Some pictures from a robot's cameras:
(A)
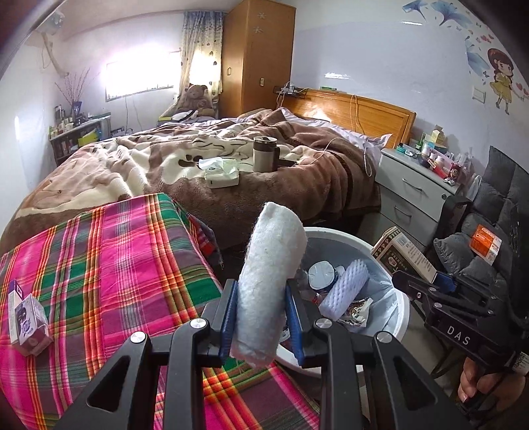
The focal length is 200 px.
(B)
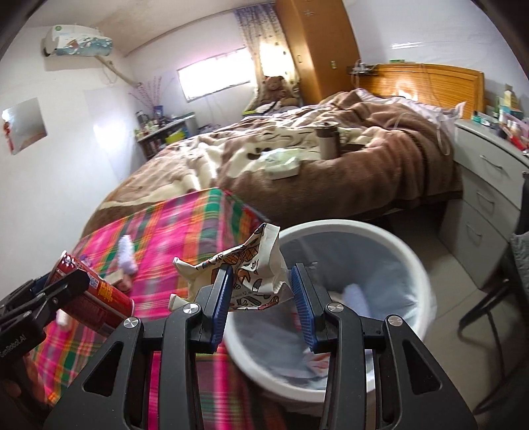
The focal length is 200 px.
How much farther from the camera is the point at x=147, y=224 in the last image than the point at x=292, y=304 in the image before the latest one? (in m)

0.350 metres

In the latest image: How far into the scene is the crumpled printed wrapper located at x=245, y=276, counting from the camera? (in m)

approximately 0.110 metres

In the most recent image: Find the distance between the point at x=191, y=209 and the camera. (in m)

approximately 0.438 metres

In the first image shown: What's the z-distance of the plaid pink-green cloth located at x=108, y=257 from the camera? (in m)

approximately 0.246 metres

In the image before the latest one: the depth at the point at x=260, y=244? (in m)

approximately 0.119 metres

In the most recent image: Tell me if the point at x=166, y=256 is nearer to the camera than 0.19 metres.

no

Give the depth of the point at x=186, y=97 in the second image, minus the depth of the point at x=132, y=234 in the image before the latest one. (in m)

1.913 metres

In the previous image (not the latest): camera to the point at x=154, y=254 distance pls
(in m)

approximately 0.263 metres

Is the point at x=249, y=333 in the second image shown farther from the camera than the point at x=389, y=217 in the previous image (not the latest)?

no

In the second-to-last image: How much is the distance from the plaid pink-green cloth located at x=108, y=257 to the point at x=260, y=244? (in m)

approximately 0.270 metres

